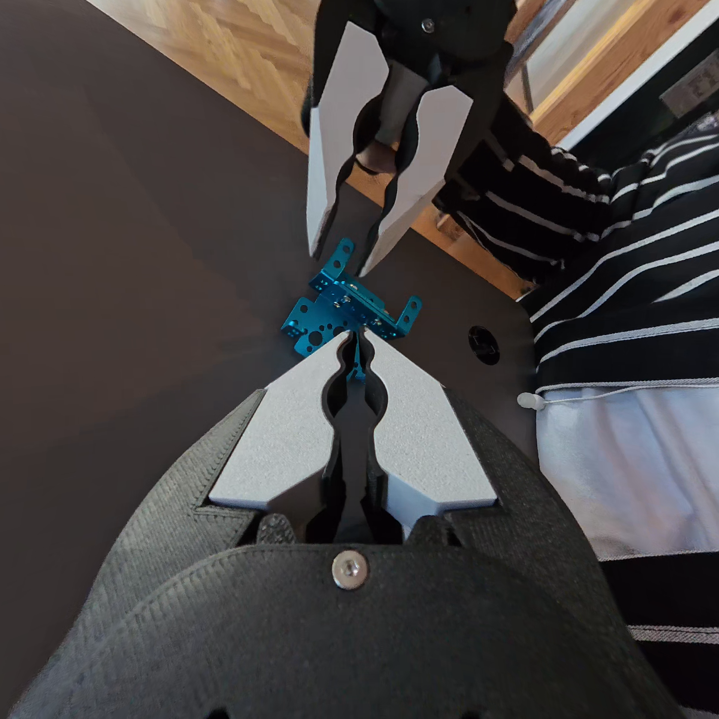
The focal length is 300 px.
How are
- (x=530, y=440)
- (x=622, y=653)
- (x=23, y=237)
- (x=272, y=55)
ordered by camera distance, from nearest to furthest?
(x=622, y=653) → (x=23, y=237) → (x=530, y=440) → (x=272, y=55)

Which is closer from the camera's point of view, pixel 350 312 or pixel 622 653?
pixel 622 653

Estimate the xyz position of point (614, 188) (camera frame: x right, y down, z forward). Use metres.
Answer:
(0.257, -0.172, 0.304)

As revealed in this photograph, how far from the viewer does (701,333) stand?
0.170m

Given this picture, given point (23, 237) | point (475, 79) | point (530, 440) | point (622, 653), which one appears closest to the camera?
point (622, 653)

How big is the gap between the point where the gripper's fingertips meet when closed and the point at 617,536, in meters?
0.185

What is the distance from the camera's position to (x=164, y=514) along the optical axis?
0.062m

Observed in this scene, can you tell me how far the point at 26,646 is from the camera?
90 millimetres

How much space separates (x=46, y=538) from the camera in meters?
0.099

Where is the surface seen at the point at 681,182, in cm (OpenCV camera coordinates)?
(26.1, -14.3, 24.4)

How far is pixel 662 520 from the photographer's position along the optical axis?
160mm

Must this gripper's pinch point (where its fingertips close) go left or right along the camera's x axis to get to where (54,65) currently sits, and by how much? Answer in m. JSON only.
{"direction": "left", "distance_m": 0.161}

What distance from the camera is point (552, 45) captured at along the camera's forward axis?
13.828ft

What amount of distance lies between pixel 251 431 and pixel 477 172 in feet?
0.950

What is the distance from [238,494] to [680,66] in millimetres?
5052

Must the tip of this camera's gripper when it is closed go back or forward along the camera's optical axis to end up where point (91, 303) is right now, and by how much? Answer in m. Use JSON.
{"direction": "back", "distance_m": 0.023}

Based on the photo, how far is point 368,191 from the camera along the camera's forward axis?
196.6cm

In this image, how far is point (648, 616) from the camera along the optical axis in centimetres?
14.1

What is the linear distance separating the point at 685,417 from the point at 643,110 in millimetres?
4908

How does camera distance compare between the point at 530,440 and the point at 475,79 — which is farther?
the point at 530,440

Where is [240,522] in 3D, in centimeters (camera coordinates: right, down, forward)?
(-2.4, 3.3, 6.1)

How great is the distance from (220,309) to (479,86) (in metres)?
0.170

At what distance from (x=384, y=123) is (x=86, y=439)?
216mm

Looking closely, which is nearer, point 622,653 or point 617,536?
point 622,653

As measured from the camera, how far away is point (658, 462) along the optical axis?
169 mm

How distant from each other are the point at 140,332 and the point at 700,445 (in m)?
0.279

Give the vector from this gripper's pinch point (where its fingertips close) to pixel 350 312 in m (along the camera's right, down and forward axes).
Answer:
(-0.004, -0.013, 0.018)
